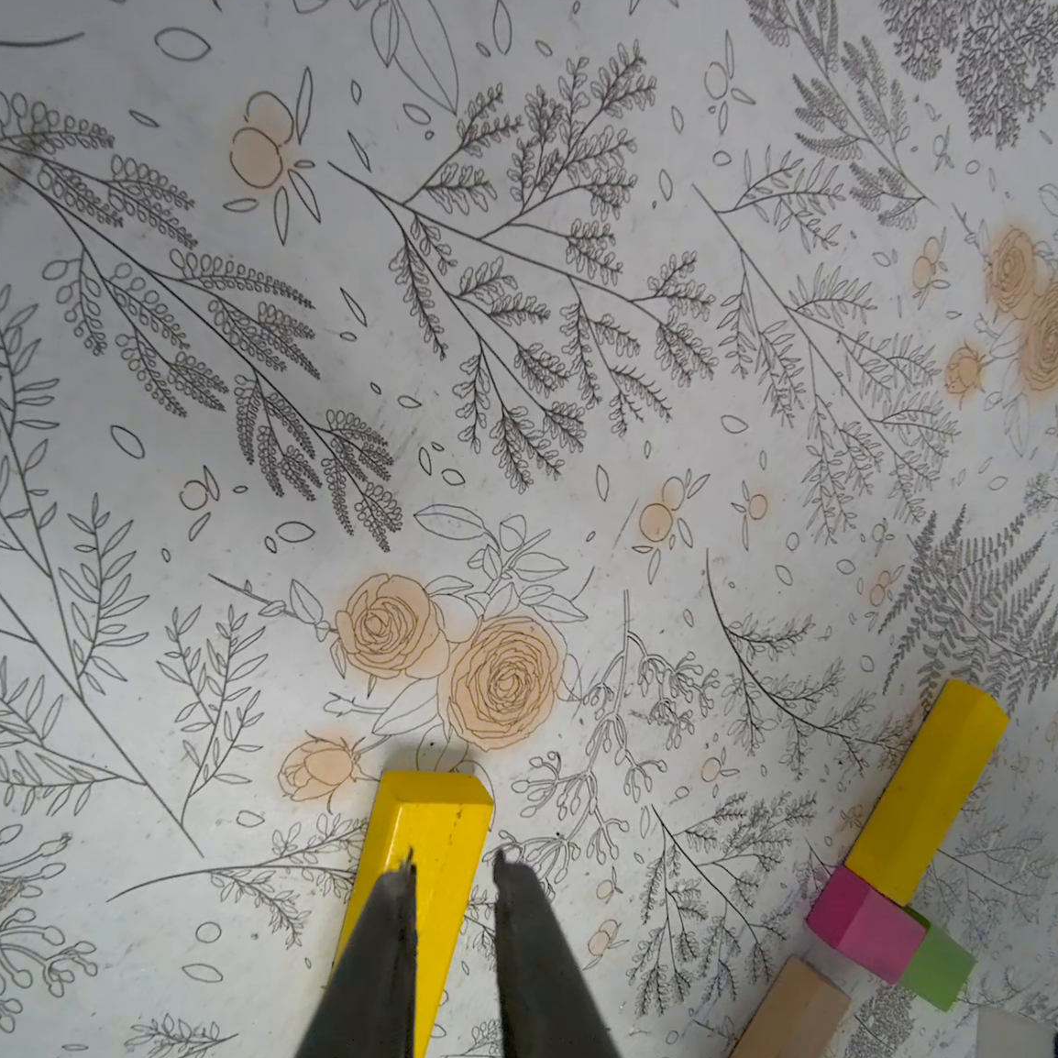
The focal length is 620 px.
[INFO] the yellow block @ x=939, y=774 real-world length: 3.5 inches
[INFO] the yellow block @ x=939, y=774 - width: 1.3 inches
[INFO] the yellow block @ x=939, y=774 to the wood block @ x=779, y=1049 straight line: 5.0 inches
